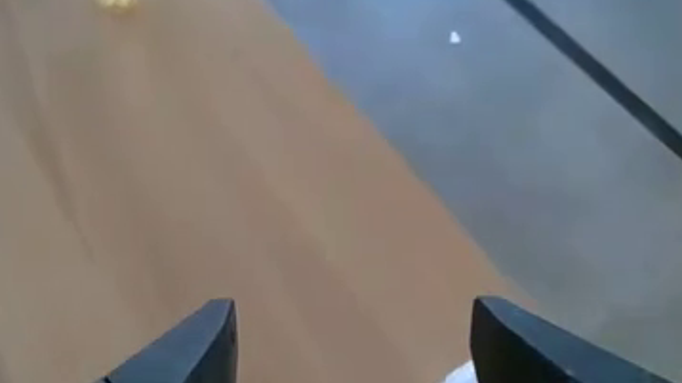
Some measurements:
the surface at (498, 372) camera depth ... 3.7 inches.
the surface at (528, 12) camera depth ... 74.4 inches.
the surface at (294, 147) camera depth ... 11.7 inches.
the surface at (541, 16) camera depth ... 74.4 inches.
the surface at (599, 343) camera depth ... 52.8 inches.
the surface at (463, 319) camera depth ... 10.4 inches.
